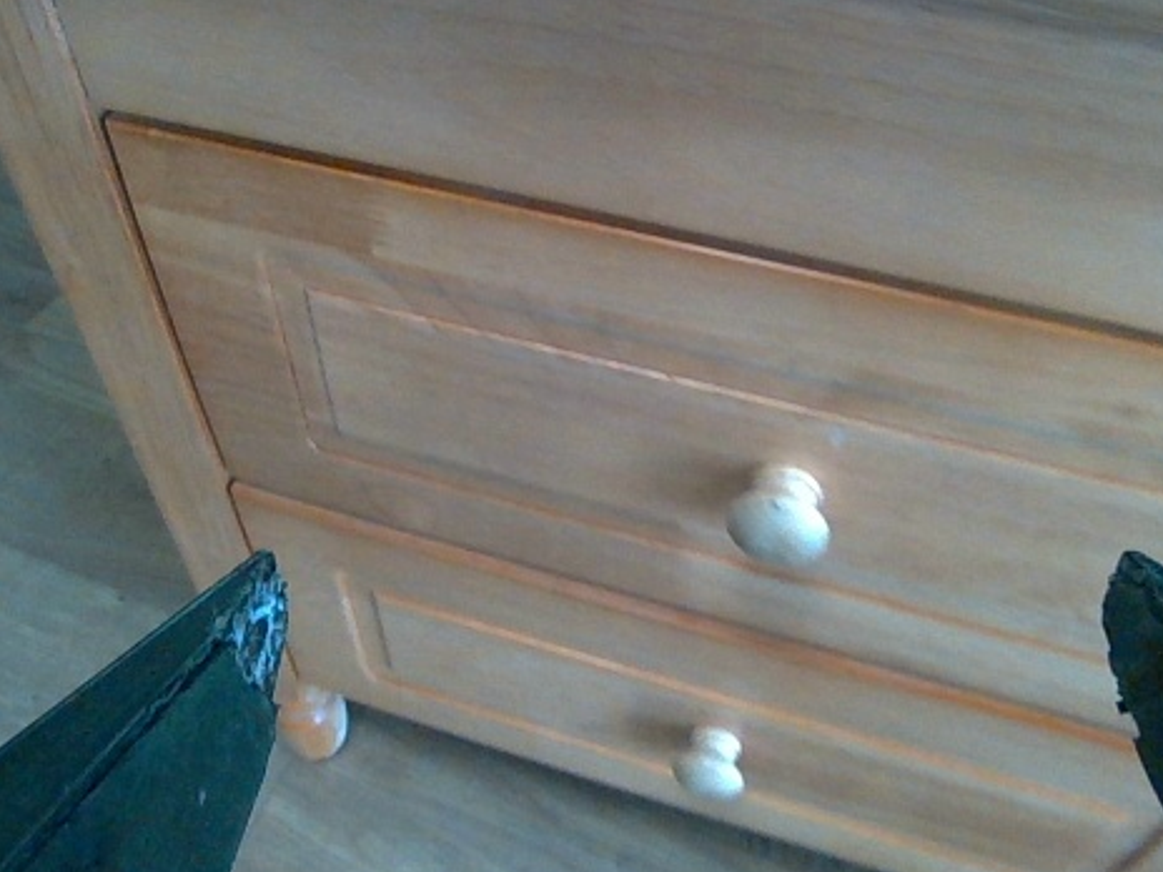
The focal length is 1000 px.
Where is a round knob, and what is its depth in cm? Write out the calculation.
Position in the image: (778, 522)
Edge pixels: (778, 467), (778, 565)
Size in pixels = 565 - 467 = 98 px
True size ≈ 2.4 cm
Depth = focal length · true size / size in pixels = 1000 · 2.4 / 98 = 24.5 cm
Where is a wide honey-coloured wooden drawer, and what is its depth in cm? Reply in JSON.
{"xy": [978, 798], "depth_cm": 34.4}
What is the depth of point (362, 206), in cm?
24.0
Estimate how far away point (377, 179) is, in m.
0.233
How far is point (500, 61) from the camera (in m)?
0.198
